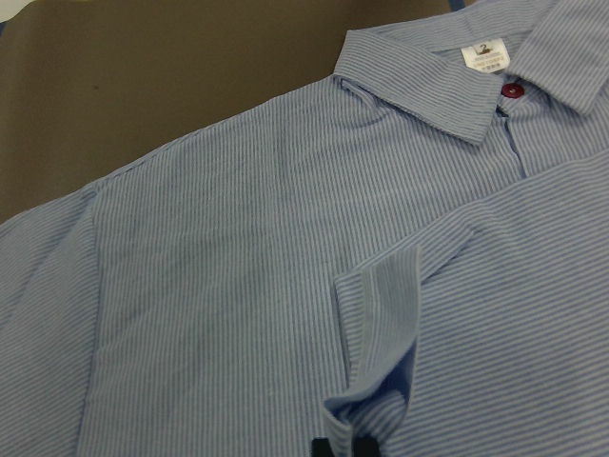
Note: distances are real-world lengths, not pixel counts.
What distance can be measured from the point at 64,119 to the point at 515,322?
332 mm

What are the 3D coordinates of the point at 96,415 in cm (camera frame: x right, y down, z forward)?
(-10.5, 9.5, 22.1)

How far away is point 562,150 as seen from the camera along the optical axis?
238 millimetres

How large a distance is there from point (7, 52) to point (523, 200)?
42.9 centimetres

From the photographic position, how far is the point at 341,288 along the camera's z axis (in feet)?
0.743

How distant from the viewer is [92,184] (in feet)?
0.955

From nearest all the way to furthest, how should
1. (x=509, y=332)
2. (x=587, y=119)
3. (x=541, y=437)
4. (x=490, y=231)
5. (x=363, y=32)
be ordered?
1. (x=541, y=437)
2. (x=509, y=332)
3. (x=490, y=231)
4. (x=587, y=119)
5. (x=363, y=32)

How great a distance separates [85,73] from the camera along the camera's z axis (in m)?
0.353

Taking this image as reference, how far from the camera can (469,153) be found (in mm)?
247

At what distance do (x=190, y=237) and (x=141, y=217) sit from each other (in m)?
0.039

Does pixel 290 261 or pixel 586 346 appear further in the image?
pixel 290 261

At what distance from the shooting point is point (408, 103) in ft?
0.881

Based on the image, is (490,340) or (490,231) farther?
(490,231)

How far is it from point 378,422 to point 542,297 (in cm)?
10.2

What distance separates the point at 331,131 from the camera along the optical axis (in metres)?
0.278

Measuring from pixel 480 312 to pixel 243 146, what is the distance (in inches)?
6.80

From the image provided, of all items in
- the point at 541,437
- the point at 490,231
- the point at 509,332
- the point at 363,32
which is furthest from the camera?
the point at 363,32

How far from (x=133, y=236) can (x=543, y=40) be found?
0.276 metres

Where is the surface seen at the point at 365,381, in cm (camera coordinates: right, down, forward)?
(2.4, 6.2, 17.8)

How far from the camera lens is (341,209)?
24.6 cm

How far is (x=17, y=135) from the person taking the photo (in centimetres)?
33.3

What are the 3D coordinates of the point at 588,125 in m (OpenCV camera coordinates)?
(0.156, -0.056, 0.242)

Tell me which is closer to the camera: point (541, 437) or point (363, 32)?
point (541, 437)
